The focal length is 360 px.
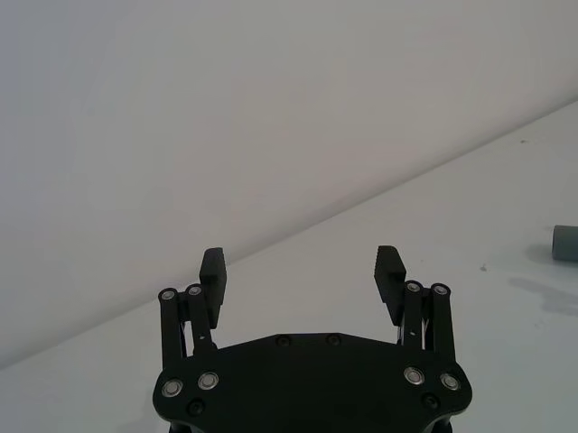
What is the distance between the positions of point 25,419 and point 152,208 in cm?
18.3

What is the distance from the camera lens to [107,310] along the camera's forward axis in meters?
0.359

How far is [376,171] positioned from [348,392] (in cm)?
39.7

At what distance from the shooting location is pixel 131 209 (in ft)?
1.068

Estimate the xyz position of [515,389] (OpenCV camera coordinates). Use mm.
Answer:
(142, 107, 220)

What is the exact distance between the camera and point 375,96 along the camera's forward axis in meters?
0.412

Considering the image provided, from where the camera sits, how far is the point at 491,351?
9.61 inches

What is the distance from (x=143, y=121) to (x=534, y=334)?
1.125 feet

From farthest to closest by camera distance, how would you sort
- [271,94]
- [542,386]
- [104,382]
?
1. [271,94]
2. [104,382]
3. [542,386]

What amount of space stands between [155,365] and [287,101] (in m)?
0.267

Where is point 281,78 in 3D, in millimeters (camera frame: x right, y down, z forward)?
(-7, -134, 341)

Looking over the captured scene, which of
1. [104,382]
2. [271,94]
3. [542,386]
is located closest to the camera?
[542,386]

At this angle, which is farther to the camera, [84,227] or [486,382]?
[84,227]

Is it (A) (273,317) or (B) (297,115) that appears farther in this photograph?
(B) (297,115)

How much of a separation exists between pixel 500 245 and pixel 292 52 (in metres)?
0.271

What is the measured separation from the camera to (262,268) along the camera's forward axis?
351mm

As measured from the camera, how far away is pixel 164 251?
1.177 feet

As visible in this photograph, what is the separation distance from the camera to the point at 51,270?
0.319 m

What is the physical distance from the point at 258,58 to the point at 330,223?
189 mm

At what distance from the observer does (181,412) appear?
89 mm

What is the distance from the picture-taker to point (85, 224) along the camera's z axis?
31.4cm

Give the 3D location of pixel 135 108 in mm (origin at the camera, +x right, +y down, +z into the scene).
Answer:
(-125, -90, 290)

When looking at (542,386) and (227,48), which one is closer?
(542,386)
